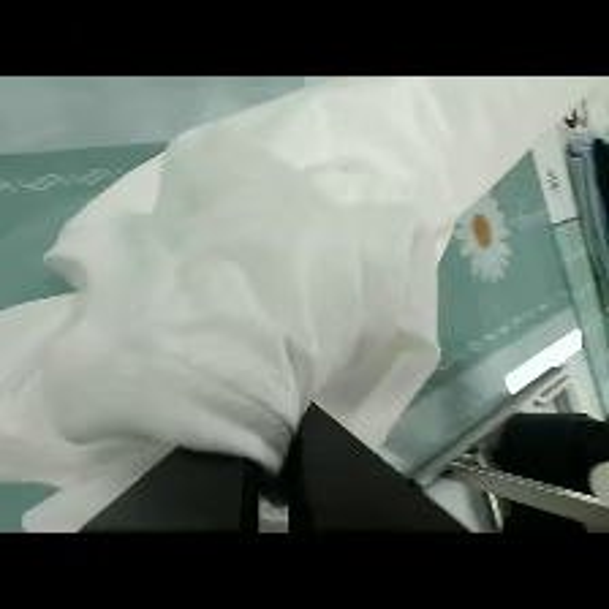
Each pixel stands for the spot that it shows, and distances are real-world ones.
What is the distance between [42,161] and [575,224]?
76.4 centimetres

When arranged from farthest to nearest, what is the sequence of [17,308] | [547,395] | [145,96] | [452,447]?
[547,395] > [452,447] > [145,96] > [17,308]

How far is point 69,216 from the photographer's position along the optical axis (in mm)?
412

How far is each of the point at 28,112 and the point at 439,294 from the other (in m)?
0.444

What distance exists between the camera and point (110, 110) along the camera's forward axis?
445 millimetres

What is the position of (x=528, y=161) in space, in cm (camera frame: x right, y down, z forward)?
(32.0, -20.1, 85.3)

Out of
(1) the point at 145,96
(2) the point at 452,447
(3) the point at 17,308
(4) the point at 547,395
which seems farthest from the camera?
(4) the point at 547,395

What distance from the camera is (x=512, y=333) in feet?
2.498

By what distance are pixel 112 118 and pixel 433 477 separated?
0.411m

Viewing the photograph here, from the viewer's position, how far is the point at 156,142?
46.8 cm

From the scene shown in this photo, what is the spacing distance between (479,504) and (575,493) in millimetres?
137

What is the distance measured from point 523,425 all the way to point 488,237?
222 mm

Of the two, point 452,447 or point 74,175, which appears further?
point 452,447

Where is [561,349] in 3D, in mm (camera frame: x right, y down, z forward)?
(358, 44, 840)

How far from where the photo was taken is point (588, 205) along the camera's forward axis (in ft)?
3.060

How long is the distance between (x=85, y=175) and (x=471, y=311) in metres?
0.448

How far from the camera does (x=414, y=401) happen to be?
24.33 inches

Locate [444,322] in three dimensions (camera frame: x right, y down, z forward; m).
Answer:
(0.166, 0.007, 0.674)

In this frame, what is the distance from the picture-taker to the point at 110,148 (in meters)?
0.441

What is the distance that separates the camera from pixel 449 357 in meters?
0.669

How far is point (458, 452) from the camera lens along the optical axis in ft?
2.068

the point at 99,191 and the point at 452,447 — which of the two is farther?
the point at 452,447

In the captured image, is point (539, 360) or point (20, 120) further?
point (539, 360)
